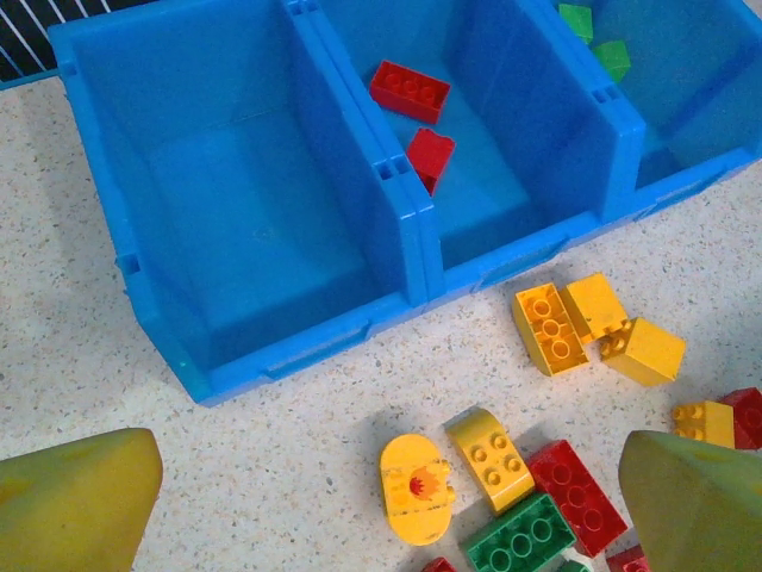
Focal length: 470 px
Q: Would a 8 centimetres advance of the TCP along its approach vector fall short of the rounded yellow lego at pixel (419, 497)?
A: Yes
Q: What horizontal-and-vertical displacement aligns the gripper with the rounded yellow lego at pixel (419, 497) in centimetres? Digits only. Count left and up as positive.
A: (-2.0, -16.7)
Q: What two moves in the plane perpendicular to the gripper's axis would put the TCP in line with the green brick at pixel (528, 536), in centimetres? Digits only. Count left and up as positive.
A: (-8.7, -19.3)
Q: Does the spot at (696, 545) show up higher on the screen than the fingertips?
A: No
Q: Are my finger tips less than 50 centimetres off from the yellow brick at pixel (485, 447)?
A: Yes
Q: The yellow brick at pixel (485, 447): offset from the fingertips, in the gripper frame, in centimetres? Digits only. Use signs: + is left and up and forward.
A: (-6.4, -16.0, 15.6)
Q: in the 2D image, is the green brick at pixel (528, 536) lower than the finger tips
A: Yes
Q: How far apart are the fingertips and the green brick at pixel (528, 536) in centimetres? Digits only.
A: 24.2
